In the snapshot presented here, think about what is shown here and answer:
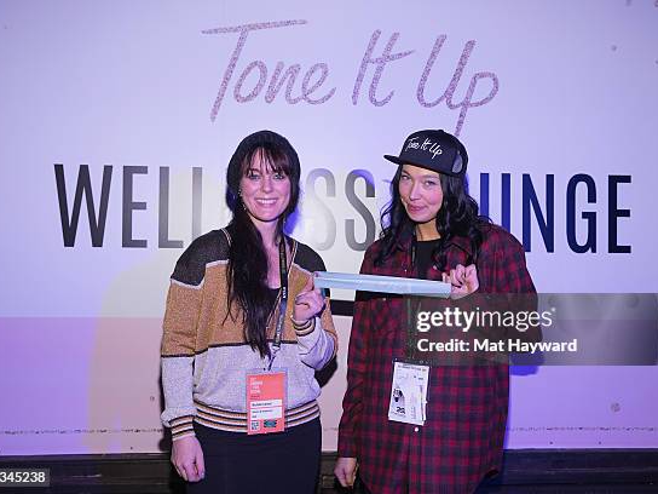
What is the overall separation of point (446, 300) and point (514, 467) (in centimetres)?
104

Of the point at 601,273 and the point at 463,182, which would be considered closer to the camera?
the point at 463,182

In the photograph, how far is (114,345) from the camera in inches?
97.0

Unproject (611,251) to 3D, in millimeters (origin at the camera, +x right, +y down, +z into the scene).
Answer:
(1182, 18, 2633)

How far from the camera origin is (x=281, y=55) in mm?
2524

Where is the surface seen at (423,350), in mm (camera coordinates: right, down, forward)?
(284, 310, 1890)

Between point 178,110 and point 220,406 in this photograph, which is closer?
point 220,406

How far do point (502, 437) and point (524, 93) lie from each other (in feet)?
4.64

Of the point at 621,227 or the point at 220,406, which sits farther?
the point at 621,227

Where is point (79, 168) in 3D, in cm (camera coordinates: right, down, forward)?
(-97, -30, 246)

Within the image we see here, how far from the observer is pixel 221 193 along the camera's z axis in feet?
8.28

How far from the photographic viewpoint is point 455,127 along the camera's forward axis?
2.57 meters

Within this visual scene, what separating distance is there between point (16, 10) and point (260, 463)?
6.39 ft

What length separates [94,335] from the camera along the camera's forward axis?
2.46 meters

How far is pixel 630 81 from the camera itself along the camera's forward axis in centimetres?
265

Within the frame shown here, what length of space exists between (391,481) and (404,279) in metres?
0.60

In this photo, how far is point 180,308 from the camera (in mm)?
1794

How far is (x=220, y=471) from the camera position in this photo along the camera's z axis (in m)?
1.80

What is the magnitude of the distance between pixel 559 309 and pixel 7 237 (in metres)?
2.21

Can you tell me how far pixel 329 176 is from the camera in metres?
2.55

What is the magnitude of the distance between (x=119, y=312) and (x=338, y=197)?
3.18 feet
